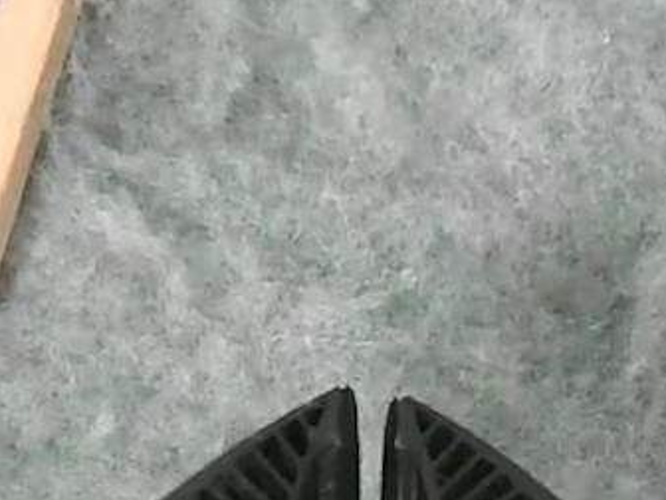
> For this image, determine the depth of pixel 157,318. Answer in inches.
Looks like 6.3 inches.
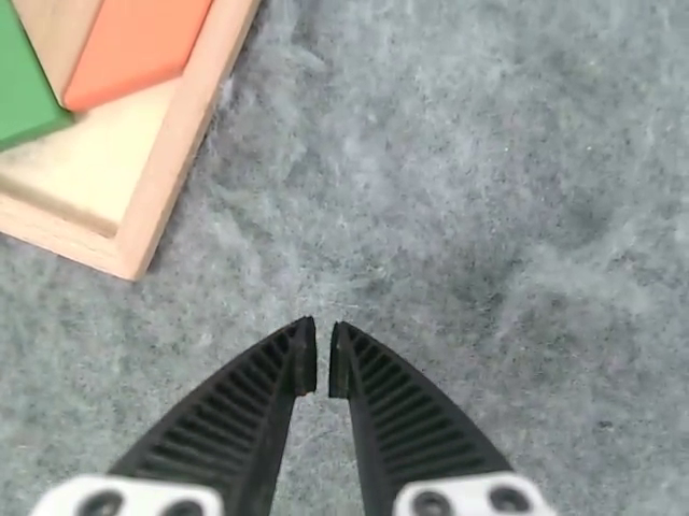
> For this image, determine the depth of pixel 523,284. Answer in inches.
Looks like 6.3 inches.
